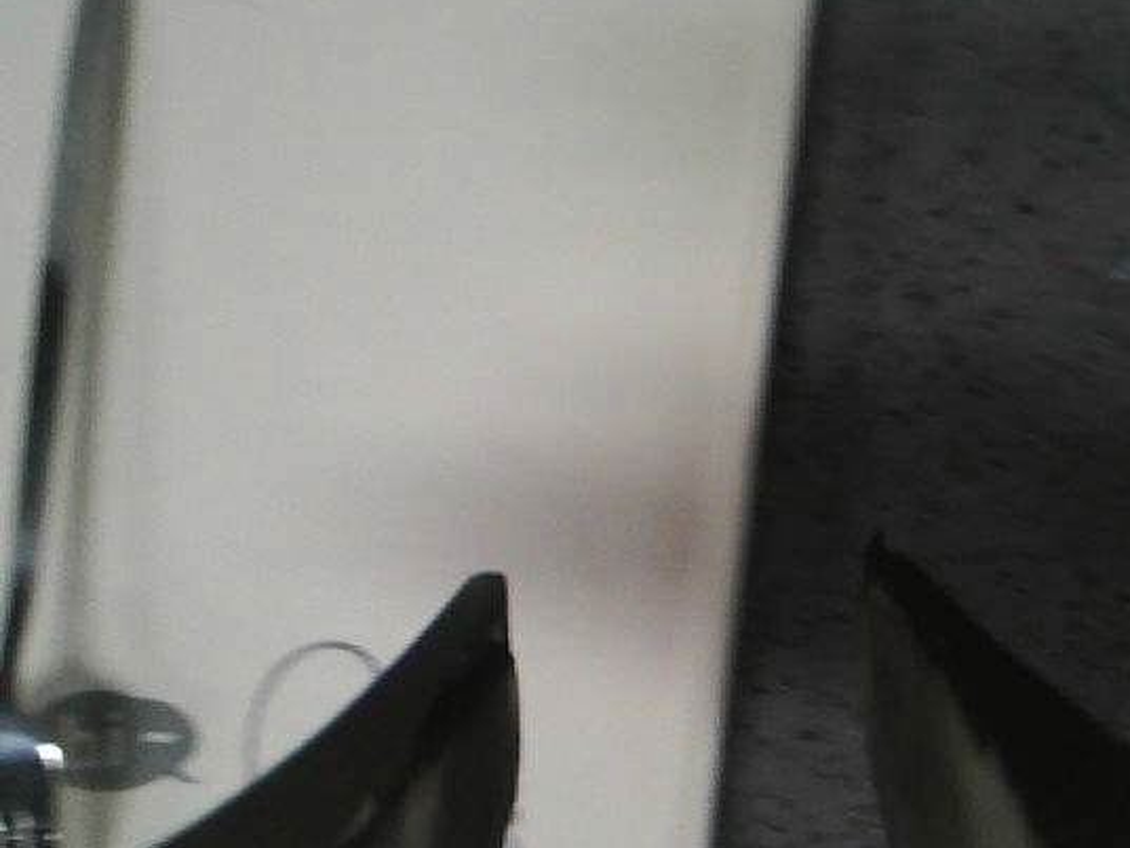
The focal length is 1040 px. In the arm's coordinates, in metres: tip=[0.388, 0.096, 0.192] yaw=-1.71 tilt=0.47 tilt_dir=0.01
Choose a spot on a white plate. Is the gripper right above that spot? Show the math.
White plate: at (460, 125)
Where the gripper would land: (718, 577)
Error right in the image: about -0.046 m
Error up in the image: about 0.083 m
Image right, in the arm's axes = (cos(yaw), sin(yaw)) = (cos(-1.71), sin(-1.71)) = (-0.139, -0.990)
Image up, in the arm's axes = (-sin(yaw), cos(yaw)) = (0.990, -0.139)
Move = error right * image right + error up * image up = -0.046 * (-0.139, -0.990) + 0.083 * (0.990, -0.139) = (0.089, 0.034) m
Target = tip + move = (0.388, 0.096) + (0.089, 0.034) = (0.477, 0.130) m
Distance to move = sqrt(0.089^2 + 0.034^2) = 0.095 m
Lined up (within 0.02 m)? 0.095 >= 0.02, so no
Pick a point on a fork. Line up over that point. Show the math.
Fork: at (95, 79)
Where the gripper would land: (718, 577)
Error right in the image: about -0.115 m
Error up in the image: about 0.095 m
Image right, in the arm's axes = (cos(yaw), sin(yaw)) = (cos(-1.71), sin(-1.71)) = (-0.139, -0.990)
Image up, in the arm's axes = (-sin(yaw), cos(yaw)) = (0.990, -0.139)
Move = error right * image right + error up * image up = -0.115 * (-0.139, -0.990) + 0.095 * (0.990, -0.139) = (0.110, 0.101) m
Target = tip + move = (0.388, 0.096) + (0.110, 0.101) = (0.498, 0.197) m
Distance to move = sqrt(0.110^2 + 0.101^2) = 0.149 m
Lined up before moving (within 0.02 m)? 0.149 >= 0.02, so no
